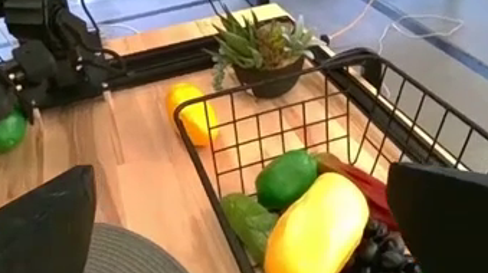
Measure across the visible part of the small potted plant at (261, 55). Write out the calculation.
Real span ≈ 12.1 cm
Edges: (212, 53), (302, 58)
Apparent span = √((302 - 212)² + (58 - 53)²) = 90 px
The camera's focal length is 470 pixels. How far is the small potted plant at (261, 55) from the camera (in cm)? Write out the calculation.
Distance = focal length · real span / apparent span = 470 · 12.1 / 90 = 63.2 cm
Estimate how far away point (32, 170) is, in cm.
57.5
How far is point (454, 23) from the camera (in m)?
2.565
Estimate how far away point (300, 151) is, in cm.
48.1
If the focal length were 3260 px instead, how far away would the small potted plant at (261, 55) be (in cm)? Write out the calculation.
Distance = focal length · real span / apparent span = 3260 · 12.1 / 90 = 438.3 cm
